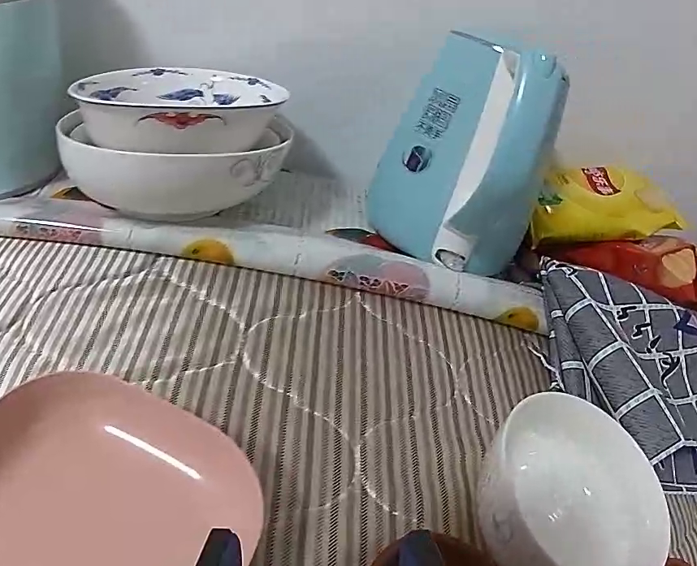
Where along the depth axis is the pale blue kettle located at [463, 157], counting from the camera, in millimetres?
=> 371 mm
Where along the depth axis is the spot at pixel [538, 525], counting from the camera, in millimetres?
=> 251 mm
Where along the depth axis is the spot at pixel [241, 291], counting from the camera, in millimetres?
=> 349 mm
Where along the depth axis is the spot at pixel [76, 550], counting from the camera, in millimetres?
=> 172 mm
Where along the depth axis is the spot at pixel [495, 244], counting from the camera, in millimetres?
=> 409 mm
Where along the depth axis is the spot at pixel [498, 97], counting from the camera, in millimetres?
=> 336 mm
